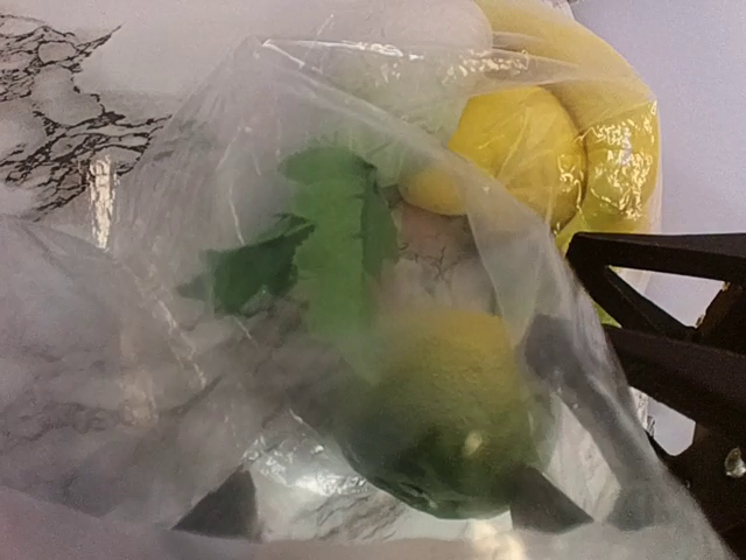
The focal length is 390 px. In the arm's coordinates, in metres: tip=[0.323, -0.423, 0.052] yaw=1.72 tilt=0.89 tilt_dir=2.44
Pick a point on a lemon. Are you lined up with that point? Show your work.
Lemon: pixel (449, 419)
Going straight down, the gripper lands at: (300, 456)
Gap right in the image ≈ 0.007 m
Gap up in the image ≈ 0.021 m
Image right, in the arm's axes = (cos(yaw), sin(yaw)) = (cos(1.72), sin(1.72)) = (-0.149, 0.989)
Image up, in the arm's axes = (-sin(yaw), cos(yaw)) = (-0.989, -0.149)
Move = gap right × image right + gap up × image up = 0.007 × (-0.149, 0.989) + 0.021 × (-0.989, -0.149) = (-0.022, 0.004) m
Goal = tip + move = (0.323, -0.423) + (-0.022, 0.004) = (0.301, -0.419) m
Length of the move = √((-0.022)² + 0.004²) = 0.022 m
Lined up (within 0.02 m)? 0.022 ≥ 0.02, so no
